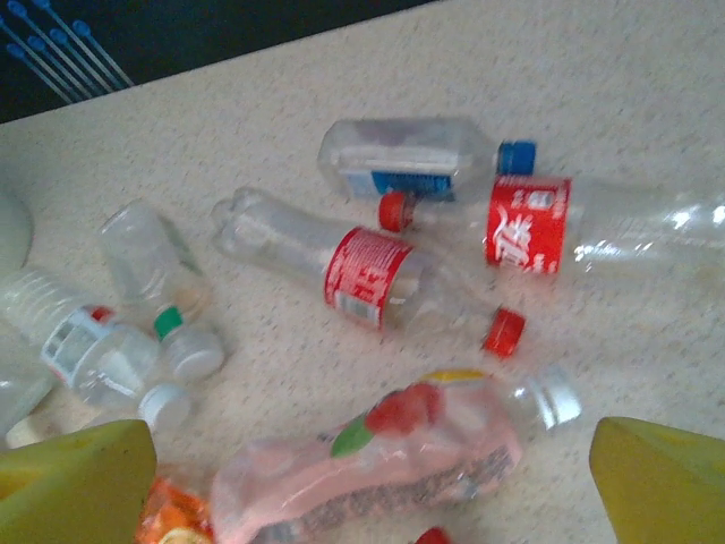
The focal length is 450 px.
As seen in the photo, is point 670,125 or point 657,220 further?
point 670,125

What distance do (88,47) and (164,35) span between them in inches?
4.17

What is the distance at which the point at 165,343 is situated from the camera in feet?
1.09

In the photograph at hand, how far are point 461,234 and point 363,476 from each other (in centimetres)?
16.6

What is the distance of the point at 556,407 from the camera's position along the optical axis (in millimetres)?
227

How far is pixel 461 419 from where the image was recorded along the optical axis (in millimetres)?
223

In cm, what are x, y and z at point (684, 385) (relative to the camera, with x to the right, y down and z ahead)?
(18.5, 6.3, 25.2)

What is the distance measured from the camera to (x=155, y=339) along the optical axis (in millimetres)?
344

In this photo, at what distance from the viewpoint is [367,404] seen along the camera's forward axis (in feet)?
1.00

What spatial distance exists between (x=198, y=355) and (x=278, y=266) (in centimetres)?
8.6

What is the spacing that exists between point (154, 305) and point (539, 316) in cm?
28.7

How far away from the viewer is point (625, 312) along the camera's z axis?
0.28 meters

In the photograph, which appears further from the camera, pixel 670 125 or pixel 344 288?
pixel 670 125

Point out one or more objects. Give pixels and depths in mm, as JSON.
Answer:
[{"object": "red label", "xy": [365, 280], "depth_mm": 287}, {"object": "white cap", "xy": [556, 398], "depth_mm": 228}, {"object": "blue-capped bottle", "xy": [414, 159], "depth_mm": 325}]

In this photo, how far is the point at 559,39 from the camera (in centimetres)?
39.9

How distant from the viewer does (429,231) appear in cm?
31.9

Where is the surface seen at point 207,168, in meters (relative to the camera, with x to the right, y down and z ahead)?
(-0.166, -0.115, 0.470)

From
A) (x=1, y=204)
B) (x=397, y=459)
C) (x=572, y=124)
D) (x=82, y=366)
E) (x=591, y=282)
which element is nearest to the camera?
(x=397, y=459)
